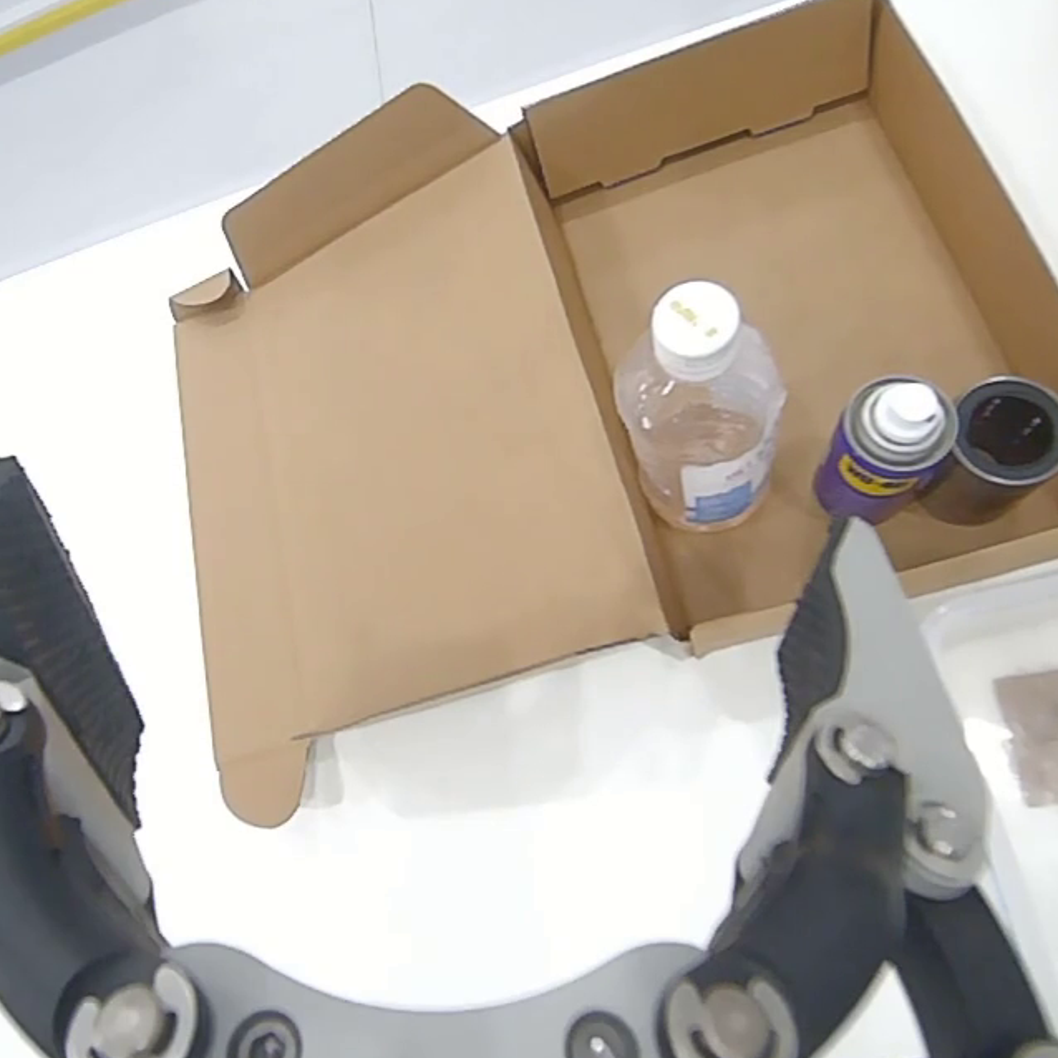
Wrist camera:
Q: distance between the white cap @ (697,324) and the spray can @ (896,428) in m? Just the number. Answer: 0.111
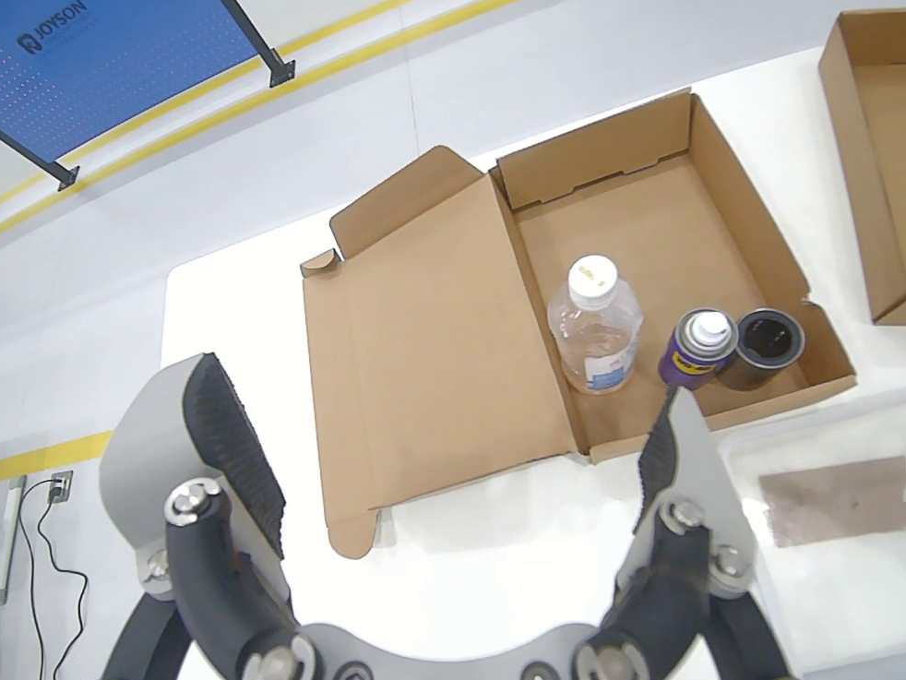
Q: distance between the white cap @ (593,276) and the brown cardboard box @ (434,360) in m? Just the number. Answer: 0.212
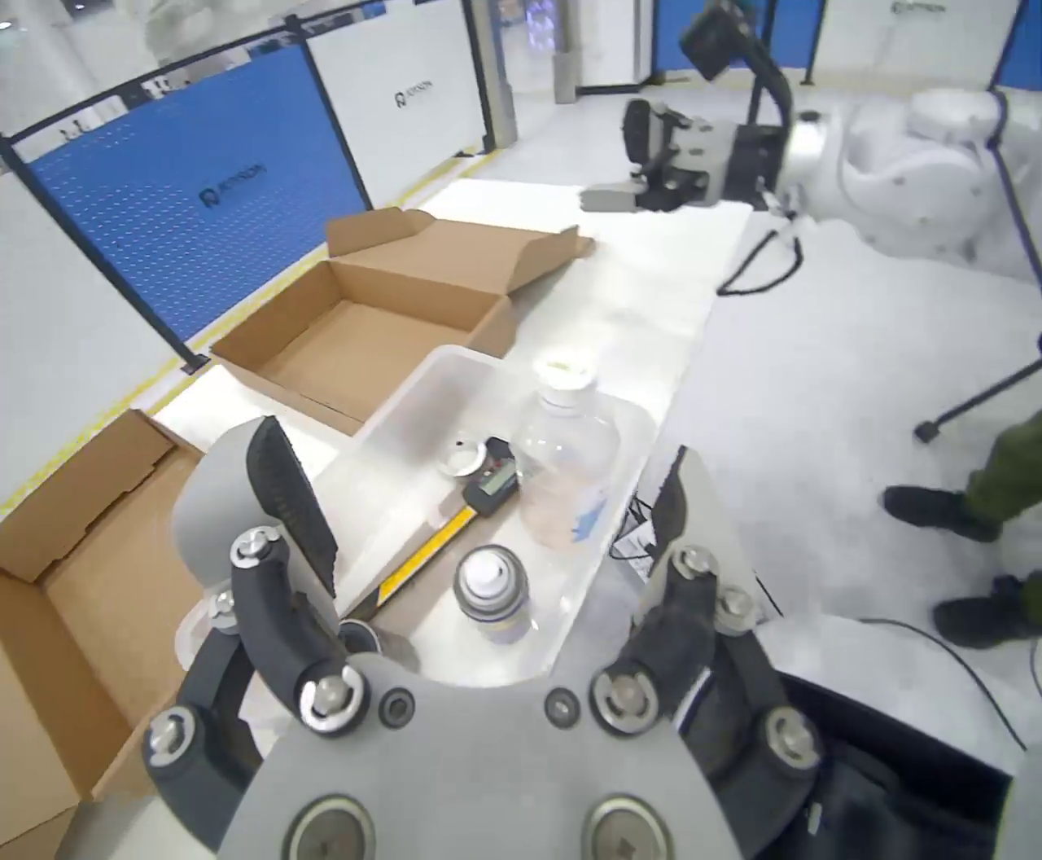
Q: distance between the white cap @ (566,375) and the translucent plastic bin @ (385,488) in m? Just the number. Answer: 0.225
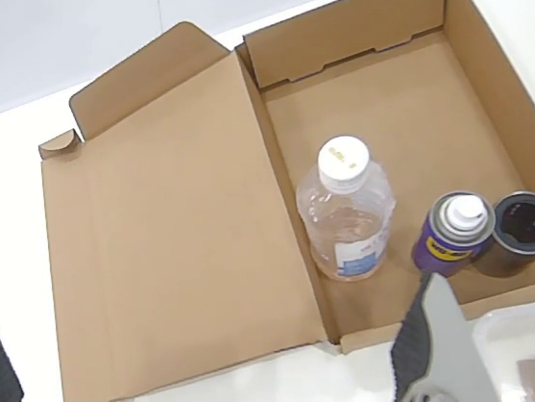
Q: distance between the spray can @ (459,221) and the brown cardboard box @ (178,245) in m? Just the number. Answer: 0.243
